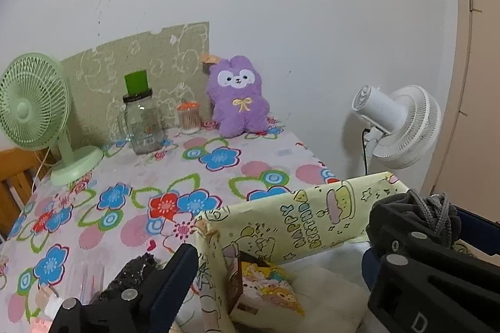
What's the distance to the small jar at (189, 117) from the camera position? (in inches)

About 20.9 in

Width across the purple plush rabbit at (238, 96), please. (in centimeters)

About 12.3 cm

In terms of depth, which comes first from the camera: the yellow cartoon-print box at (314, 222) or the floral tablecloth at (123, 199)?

The yellow cartoon-print box

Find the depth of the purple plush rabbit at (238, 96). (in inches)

About 19.9 in

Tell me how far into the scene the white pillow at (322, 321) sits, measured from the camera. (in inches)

About 6.4 in

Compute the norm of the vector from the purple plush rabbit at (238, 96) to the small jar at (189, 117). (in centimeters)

About 13.4 cm

